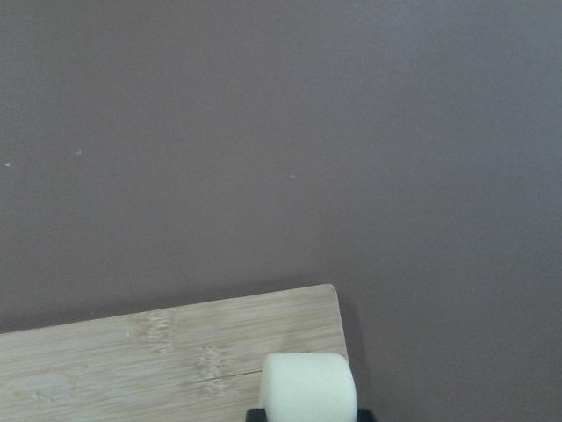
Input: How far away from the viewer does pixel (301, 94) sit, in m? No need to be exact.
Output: approximately 0.24 m
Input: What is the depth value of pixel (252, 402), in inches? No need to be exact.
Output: approximately 7 in
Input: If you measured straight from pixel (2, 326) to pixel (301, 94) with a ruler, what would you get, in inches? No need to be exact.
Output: approximately 8 in
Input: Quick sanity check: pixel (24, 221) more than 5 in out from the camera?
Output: yes
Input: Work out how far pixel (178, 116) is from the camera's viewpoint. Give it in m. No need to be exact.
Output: approximately 0.23 m
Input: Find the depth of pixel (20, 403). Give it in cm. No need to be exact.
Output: approximately 18 cm
